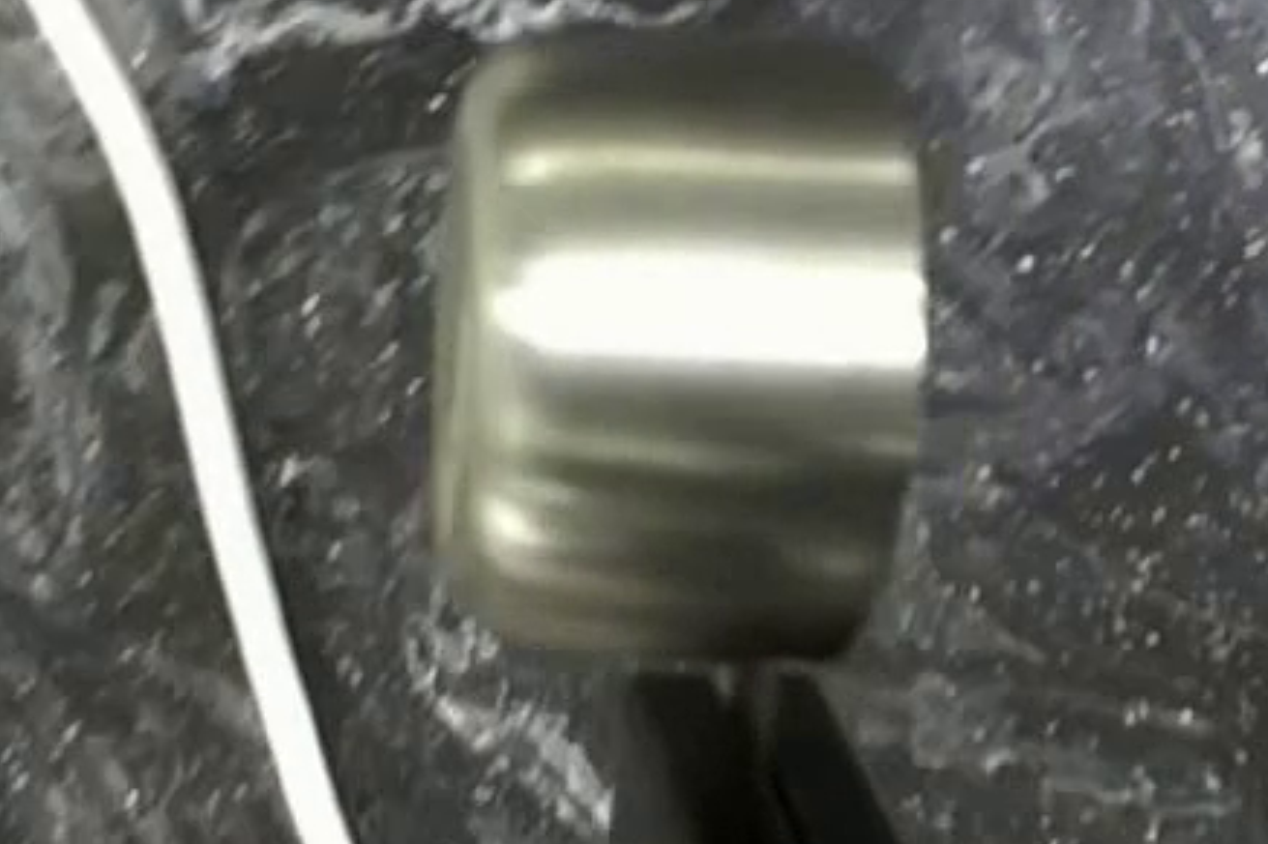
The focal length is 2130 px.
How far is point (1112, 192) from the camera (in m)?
0.344
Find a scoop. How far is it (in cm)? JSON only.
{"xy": [689, 352], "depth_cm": 13.1}
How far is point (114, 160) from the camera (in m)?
0.394
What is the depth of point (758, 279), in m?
0.132
